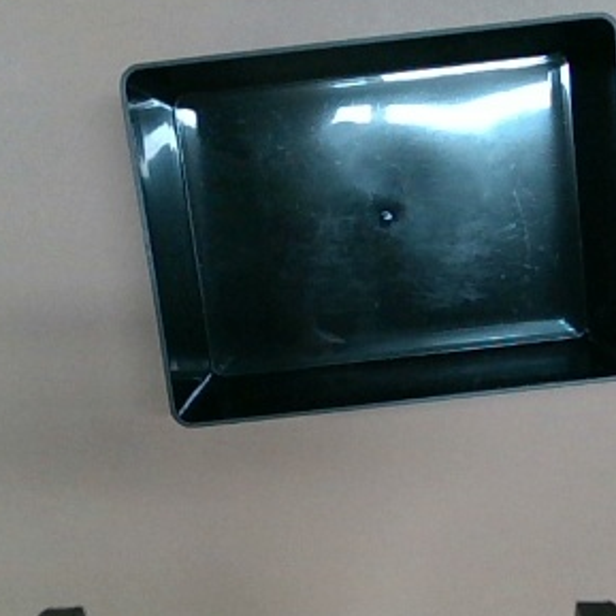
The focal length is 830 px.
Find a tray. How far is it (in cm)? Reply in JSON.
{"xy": [388, 218], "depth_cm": 64.1}
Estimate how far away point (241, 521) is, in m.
0.681
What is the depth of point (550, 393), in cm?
66.5
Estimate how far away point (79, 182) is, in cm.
63.5
